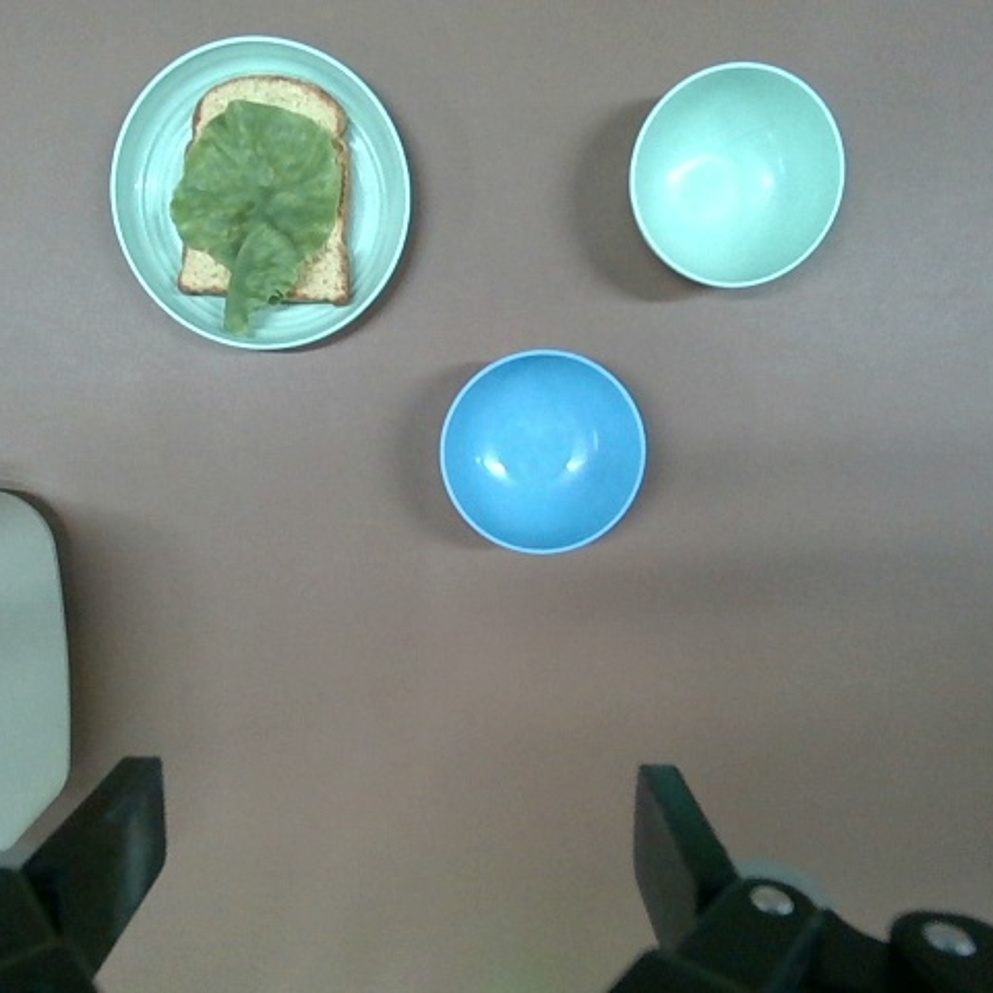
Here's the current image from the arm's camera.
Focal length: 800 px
[INFO] width of the bowl near (737, 166) in scene: 13 centimetres
[INFO] spatial distance the plate near (152, 139) to the bowl near (737, 166): 39 centimetres
